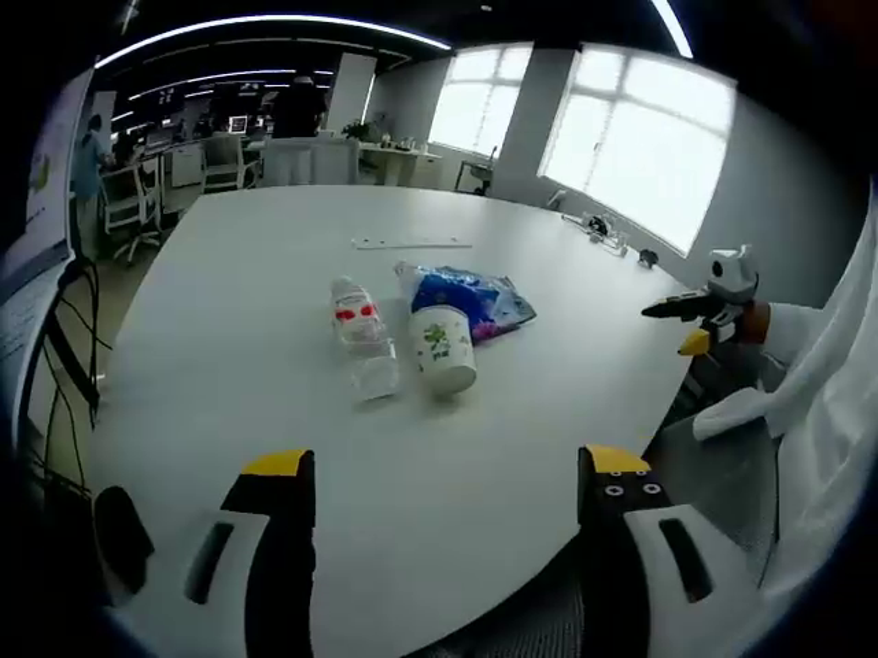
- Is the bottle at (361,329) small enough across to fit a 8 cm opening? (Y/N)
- Y
